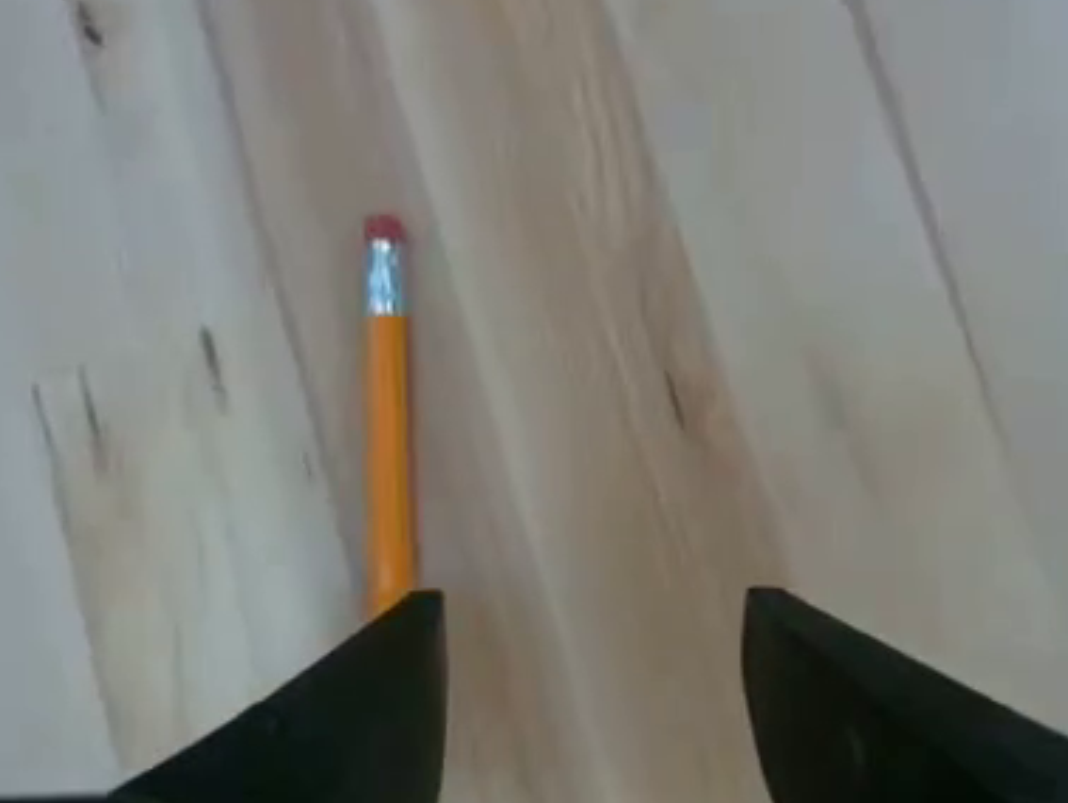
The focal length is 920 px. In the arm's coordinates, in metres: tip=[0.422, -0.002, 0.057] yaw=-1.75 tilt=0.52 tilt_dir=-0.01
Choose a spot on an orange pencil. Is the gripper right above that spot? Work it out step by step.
Orange pencil: pixel (385, 236)
Where the gripper would land: (609, 630)
Offset right in the image ≈ -0.041 m
Offset up in the image ≈ 0.075 m
Image right, in the arm's axes = (cos(yaw), sin(yaw)) = (cos(-1.75), sin(-1.75)) = (-0.178, -0.984)
Image up, in the arm's axes = (-sin(yaw), cos(yaw)) = (0.984, -0.178)
Move = offset right × image right + offset up × image up = -0.041 × (-0.178, -0.984) + 0.075 × (0.984, -0.178) = (0.081, 0.027) m
Goal = tip + move = (0.422, -0.002) + (0.081, 0.027) = (0.503, 0.025) m
Length of the move = √(0.081² + 0.027²) = 0.085 m
Lined up (within 0.02 m)? 0.085 ≥ 0.02, so no
